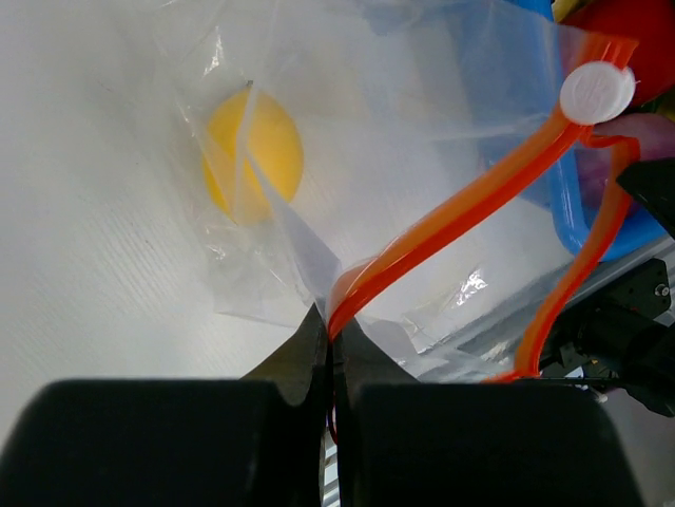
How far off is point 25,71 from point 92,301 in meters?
0.158

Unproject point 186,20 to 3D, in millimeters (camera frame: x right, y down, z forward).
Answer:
(-102, -158, 271)

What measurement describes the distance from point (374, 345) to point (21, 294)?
0.994 ft

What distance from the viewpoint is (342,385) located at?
0.252 ft

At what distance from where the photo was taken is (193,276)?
32.0 centimetres

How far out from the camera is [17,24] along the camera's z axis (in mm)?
249

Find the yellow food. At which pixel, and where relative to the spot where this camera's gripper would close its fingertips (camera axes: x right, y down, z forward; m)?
(252, 153), offset (-0.060, -0.093, 0.145)

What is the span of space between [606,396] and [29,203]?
1.952 ft

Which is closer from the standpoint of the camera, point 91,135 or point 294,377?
point 294,377

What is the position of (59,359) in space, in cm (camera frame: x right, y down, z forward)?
(-21.3, 7.8, 31.0)

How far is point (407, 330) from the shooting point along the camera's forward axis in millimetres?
389

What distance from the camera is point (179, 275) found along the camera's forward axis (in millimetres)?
317

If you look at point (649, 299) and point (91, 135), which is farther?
point (649, 299)

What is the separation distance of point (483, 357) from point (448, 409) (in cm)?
42.6

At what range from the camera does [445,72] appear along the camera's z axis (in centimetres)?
32.8

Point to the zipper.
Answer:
(475, 199)

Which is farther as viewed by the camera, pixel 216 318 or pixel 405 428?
pixel 216 318

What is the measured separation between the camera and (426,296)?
0.383 m

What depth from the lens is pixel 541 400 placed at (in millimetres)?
32
